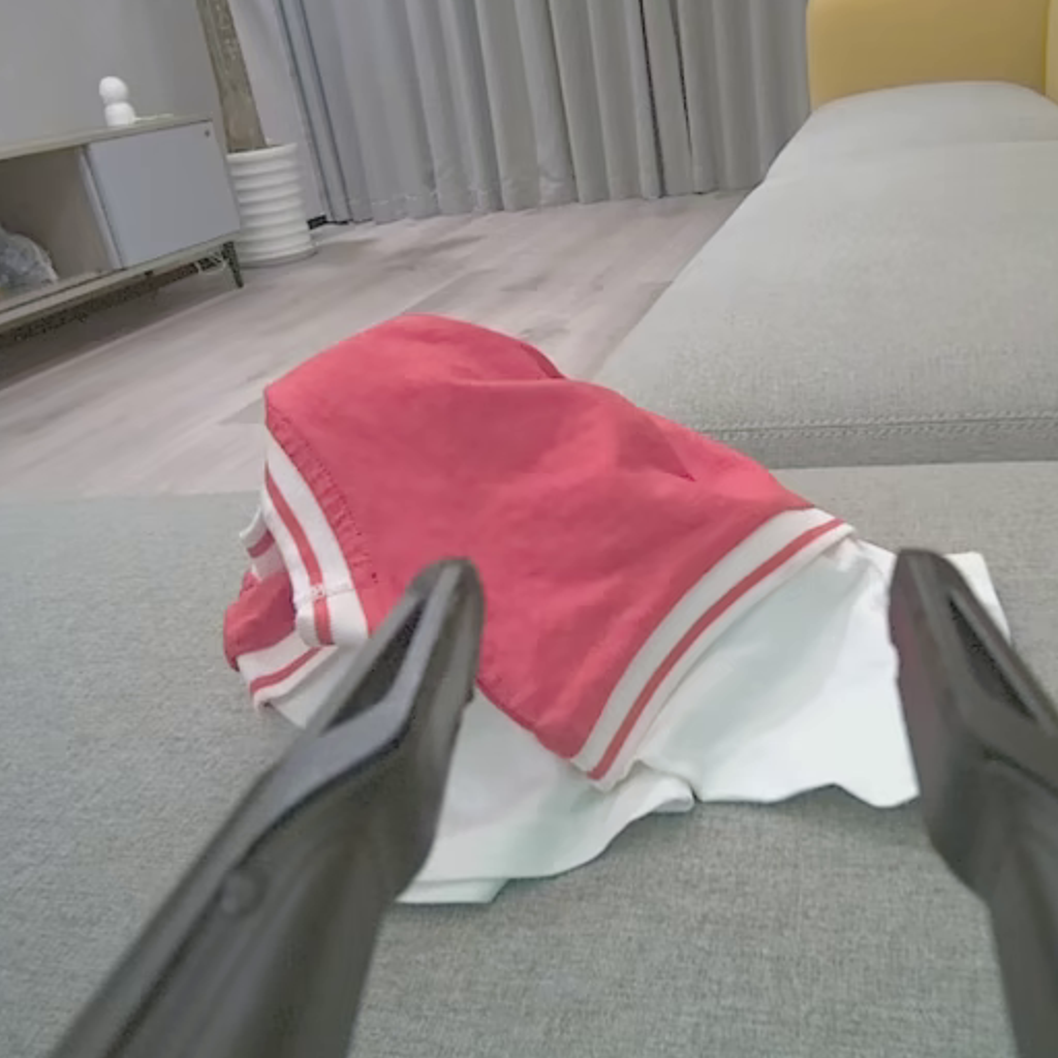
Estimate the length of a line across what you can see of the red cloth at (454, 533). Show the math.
Real span ≈ 13.8 cm
Edge pixels: (264, 487), (748, 604)
Span in the image = √((748 - 264)² + (604 - 487)²) = 498 px
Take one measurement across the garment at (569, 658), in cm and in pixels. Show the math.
Real span ≈ 15.4 cm
Edge pixels: (495, 333), (610, 838)
Span in the image = √((610 - 495)² + (838 - 333)²) = 518 px
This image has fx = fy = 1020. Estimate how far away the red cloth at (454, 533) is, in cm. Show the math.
Depth = focal length × real span / span in the image = 1020 × 13.8 / 498 = 28.3 cm
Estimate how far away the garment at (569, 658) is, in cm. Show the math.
Depth = focal length × real span / span in the image = 1020 × 15.4 / 518 = 30.3 cm
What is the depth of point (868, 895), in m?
0.235
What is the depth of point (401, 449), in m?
0.280
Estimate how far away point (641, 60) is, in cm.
353.5
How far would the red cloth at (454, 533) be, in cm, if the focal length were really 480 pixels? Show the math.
Depth = focal length × real span / span in the image = 480 × 13.8 / 498 = 13.3 cm
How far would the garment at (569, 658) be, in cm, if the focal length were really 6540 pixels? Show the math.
Depth = focal length × real span / span in the image = 6540 × 15.4 / 518 = 194.4 cm
